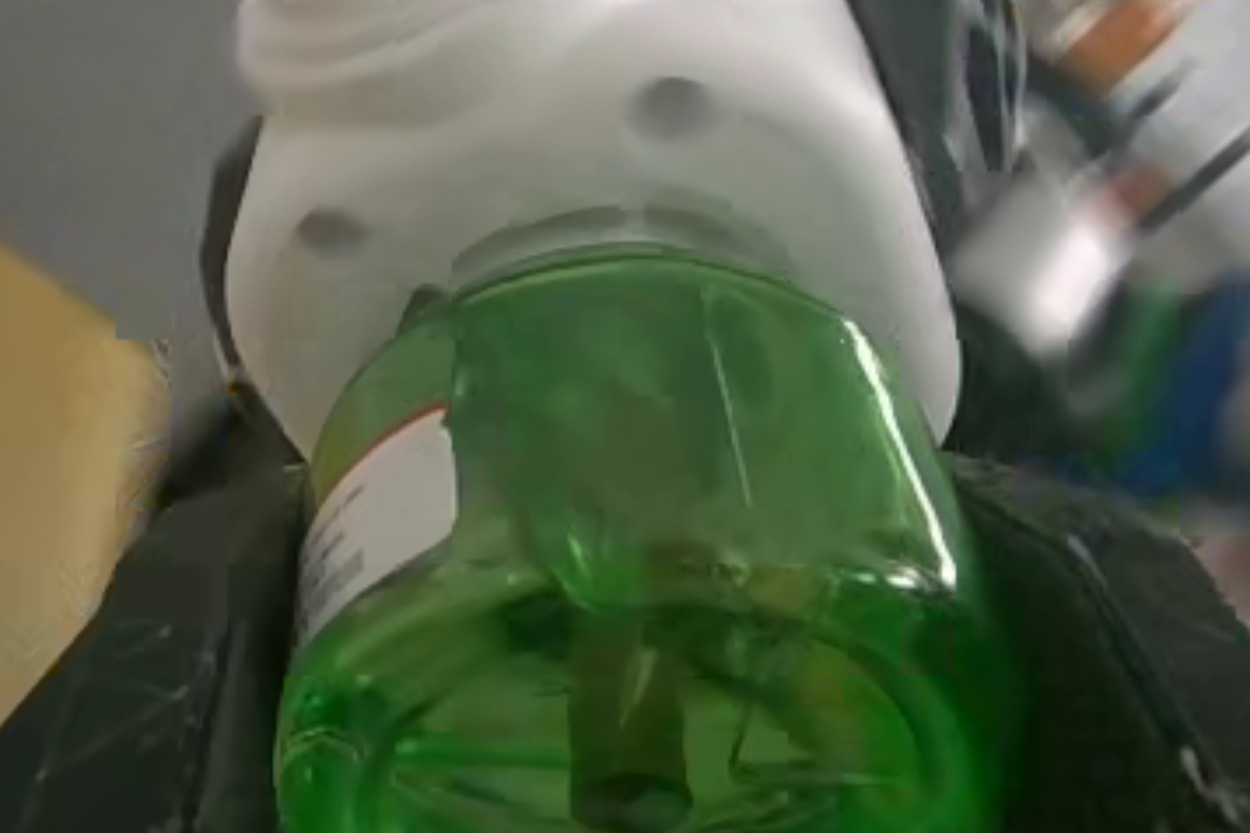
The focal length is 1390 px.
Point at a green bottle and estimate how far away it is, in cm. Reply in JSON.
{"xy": [625, 638], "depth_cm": 7.0}
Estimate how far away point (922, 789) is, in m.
0.08
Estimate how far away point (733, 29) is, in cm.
8.9
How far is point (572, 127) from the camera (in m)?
0.09
